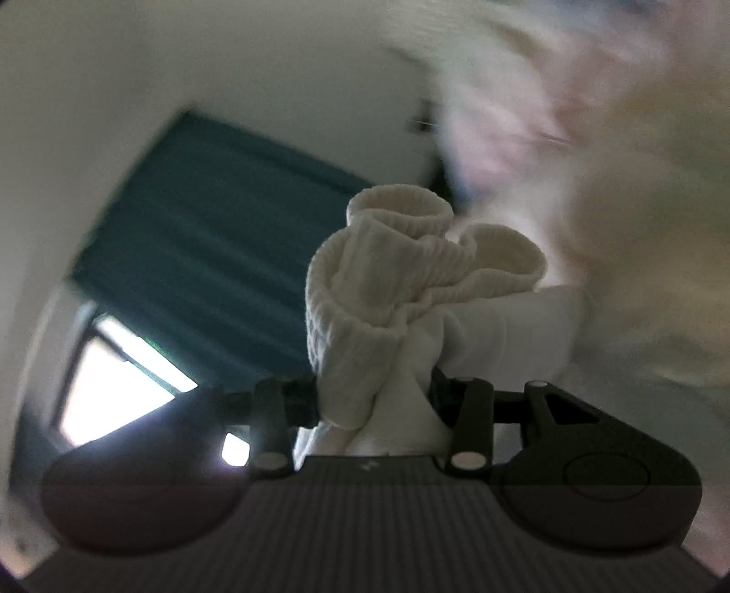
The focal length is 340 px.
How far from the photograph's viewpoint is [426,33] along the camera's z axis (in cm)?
86.3

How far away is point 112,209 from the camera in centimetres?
168.8

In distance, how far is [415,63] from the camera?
1.046 meters

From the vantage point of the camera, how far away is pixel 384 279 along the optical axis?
107 mm

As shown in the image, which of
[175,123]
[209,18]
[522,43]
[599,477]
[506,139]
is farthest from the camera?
[175,123]

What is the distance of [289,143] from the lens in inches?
75.64

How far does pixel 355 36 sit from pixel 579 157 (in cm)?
125.4

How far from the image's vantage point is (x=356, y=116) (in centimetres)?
150.6

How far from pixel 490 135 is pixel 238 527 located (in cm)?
52.8

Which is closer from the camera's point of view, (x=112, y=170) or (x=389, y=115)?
(x=389, y=115)

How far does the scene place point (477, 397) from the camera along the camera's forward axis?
8.4cm

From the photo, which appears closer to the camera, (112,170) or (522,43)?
(522,43)

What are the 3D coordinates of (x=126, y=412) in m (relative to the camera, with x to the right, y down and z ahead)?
(-1.562, 0.801, 1.634)

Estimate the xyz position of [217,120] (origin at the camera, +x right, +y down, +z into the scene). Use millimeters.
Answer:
(-1042, -1117, 1924)

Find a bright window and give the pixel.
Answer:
(119, 383)

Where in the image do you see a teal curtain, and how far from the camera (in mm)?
(219, 237), 1752 mm

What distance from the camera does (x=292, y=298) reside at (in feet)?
5.685

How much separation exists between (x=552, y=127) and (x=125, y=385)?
2380 mm

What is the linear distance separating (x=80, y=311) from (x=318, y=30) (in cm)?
218.9
